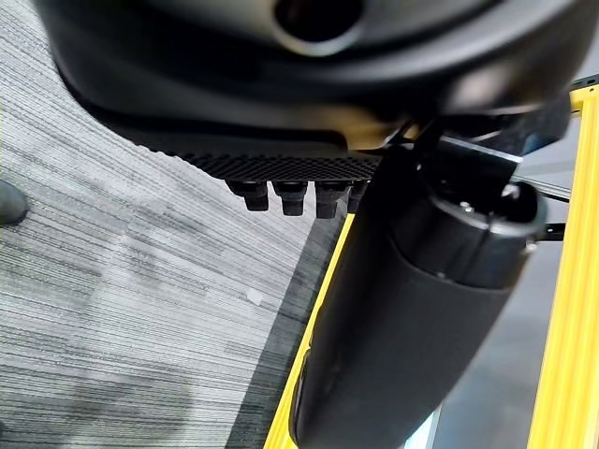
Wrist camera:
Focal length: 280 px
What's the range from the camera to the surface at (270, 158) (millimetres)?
about 81mm

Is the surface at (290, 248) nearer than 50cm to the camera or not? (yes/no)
no

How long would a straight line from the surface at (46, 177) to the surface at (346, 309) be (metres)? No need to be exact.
about 0.60m

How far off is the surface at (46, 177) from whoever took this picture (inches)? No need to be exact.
about 18in

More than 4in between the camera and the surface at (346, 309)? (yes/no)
no

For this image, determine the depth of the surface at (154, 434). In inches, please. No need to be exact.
about 22in

